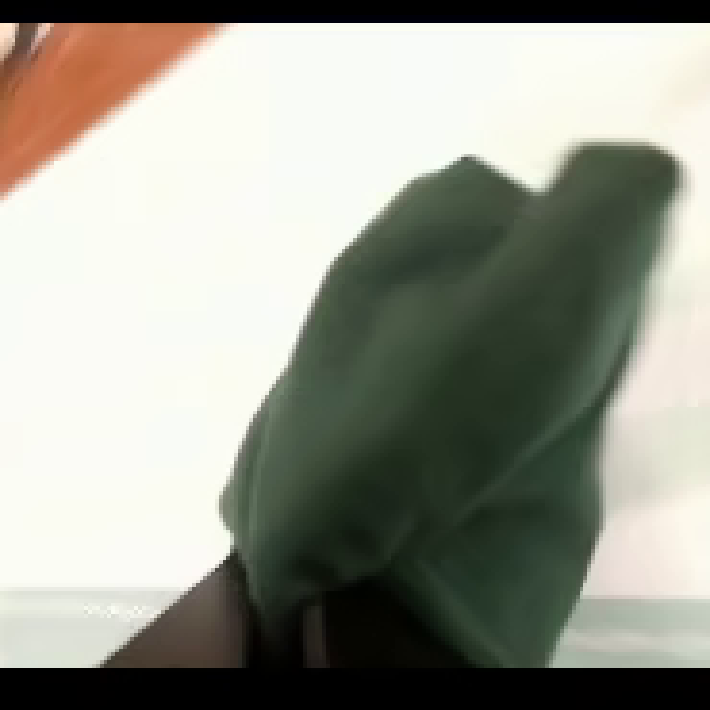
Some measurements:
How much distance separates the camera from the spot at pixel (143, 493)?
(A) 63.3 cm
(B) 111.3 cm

(A) 63.3 cm

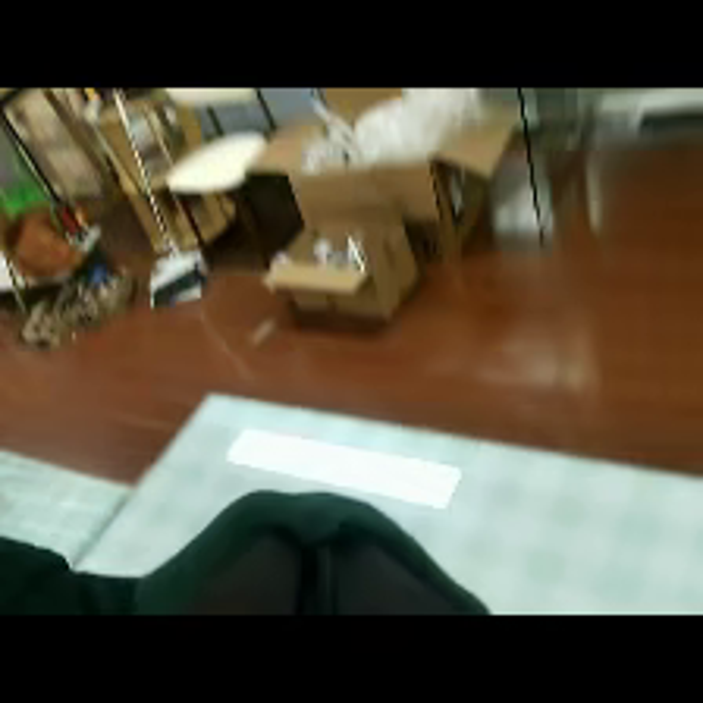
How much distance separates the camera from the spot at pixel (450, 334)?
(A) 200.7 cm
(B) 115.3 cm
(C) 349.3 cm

(A) 200.7 cm

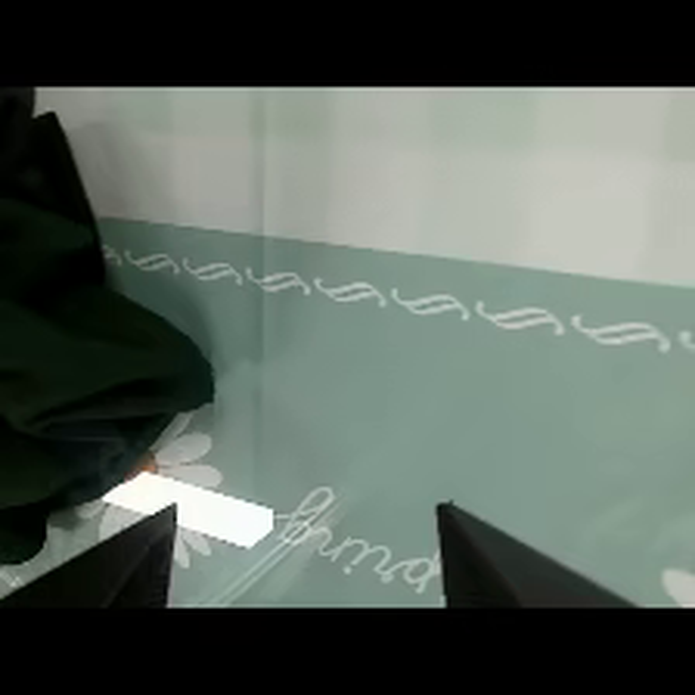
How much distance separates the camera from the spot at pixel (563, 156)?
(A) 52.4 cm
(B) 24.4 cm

(B) 24.4 cm

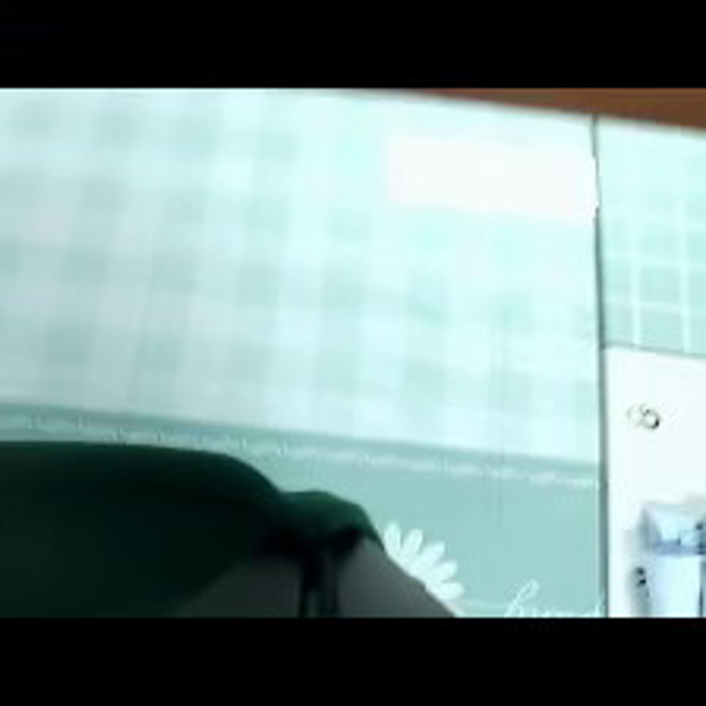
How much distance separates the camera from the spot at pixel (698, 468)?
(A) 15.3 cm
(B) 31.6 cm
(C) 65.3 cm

(C) 65.3 cm

